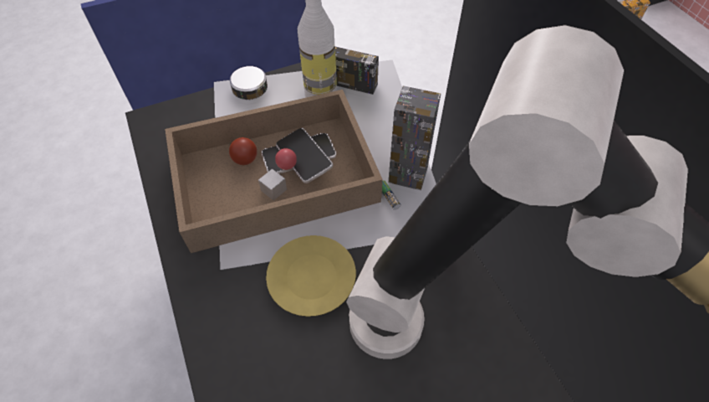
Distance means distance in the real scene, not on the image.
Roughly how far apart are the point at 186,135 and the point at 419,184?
49.1cm

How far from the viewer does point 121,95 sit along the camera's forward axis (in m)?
2.458

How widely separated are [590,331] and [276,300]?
2.892 feet

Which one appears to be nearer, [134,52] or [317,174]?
[317,174]

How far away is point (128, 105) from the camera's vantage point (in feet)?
7.931

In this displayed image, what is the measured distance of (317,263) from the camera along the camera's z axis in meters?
0.926

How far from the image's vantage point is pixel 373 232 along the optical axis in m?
0.969

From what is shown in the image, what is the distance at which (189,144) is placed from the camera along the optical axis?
106.4 cm

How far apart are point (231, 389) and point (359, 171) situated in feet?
1.603

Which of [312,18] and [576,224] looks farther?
[312,18]

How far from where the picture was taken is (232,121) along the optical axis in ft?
3.445

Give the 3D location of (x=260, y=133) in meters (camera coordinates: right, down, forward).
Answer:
(-0.207, -0.148, 1.103)

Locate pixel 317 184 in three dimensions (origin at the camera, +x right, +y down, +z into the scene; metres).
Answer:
(-0.077, -0.034, 1.033)

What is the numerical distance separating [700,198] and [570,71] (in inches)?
27.00

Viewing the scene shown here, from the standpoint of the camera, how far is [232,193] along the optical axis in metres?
1.020

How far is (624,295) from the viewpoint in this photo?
3.720 ft

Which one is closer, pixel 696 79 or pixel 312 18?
pixel 696 79
